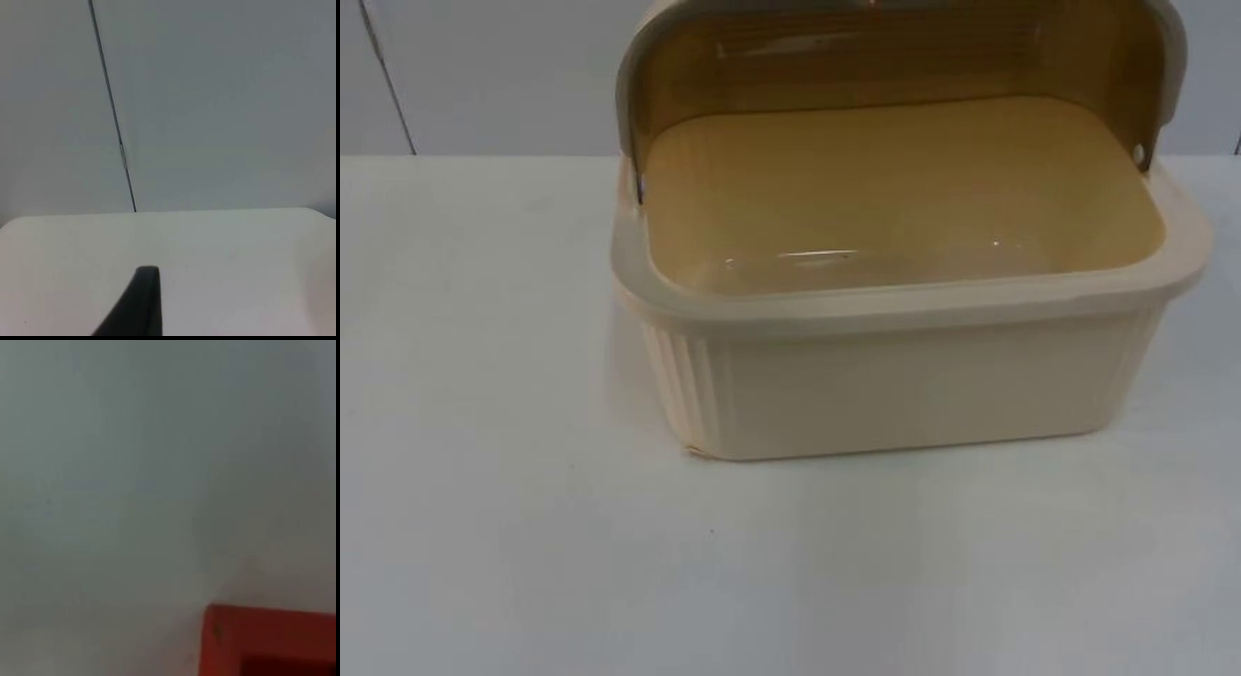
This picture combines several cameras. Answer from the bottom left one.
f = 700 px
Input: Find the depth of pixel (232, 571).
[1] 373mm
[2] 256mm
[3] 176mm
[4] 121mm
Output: 3
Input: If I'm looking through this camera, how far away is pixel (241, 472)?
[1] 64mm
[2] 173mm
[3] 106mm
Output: 2
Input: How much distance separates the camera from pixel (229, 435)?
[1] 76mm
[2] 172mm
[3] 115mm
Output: 2
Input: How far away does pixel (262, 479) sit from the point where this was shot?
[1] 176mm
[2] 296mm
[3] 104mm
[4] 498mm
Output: 1
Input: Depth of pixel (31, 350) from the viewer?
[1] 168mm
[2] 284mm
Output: 1
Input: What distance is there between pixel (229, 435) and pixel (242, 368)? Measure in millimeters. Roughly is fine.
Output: 16mm
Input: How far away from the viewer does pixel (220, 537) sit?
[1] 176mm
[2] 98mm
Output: 1
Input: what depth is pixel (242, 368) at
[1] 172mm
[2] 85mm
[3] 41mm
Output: 1
